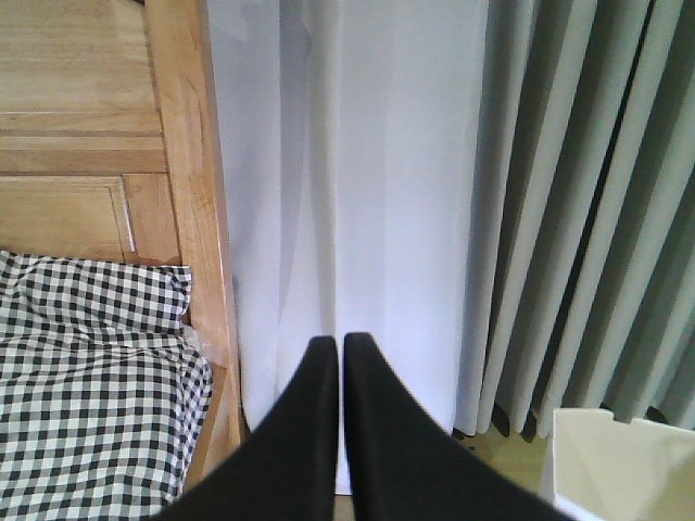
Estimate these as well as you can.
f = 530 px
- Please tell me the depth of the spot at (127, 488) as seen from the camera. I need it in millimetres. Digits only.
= 568
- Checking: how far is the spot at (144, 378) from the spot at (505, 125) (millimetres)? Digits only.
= 681
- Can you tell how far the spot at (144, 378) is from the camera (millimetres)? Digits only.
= 674
